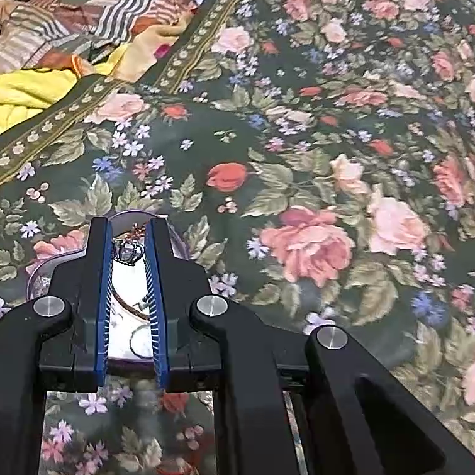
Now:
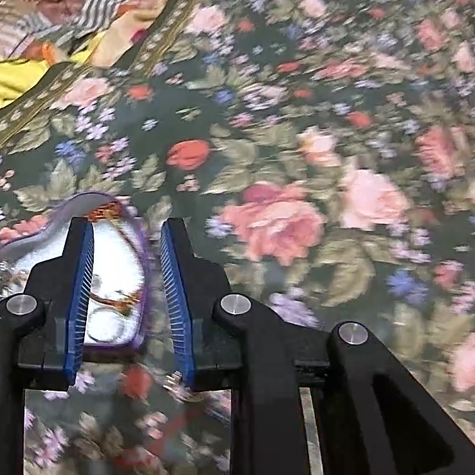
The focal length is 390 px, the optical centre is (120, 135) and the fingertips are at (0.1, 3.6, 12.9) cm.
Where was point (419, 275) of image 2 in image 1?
[438, 297]
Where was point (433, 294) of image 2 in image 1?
[450, 315]
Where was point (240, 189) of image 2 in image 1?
[277, 212]
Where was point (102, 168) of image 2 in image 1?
[139, 186]
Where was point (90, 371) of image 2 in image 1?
[129, 386]
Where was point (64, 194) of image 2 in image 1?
[101, 209]
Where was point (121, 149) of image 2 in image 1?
[158, 167]
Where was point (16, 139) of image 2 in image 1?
[50, 152]
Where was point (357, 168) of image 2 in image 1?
[382, 196]
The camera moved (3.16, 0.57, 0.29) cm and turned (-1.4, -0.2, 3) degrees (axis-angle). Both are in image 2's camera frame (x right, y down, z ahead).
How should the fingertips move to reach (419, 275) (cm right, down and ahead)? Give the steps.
In image 1: (438, 297)
Lens distortion: too large to triangulate
Depth ≈ 16.9 cm
Right of the camera ≈ 17.7 cm
Down from the camera ≈ 8.3 cm
From the fingertips = (right, down, depth) - fingertips = (17.7, 8.3, 16.9) - (0.1, 3.6, 12.9) = (17.6, 4.7, 4.0) cm
Would the fingertips close on that exact spot? no
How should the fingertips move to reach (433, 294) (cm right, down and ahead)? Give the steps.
In image 1: (450, 315)
Lens distortion: too large to triangulate
Depth ≈ 15.7 cm
Right of the camera ≈ 18.2 cm
Down from the camera ≈ 9.2 cm
From the fingertips = (right, down, depth) - fingertips = (18.2, 9.2, 15.7) - (0.1, 3.6, 12.9) = (18.1, 5.6, 2.8) cm
Would the fingertips close on that exact spot? no
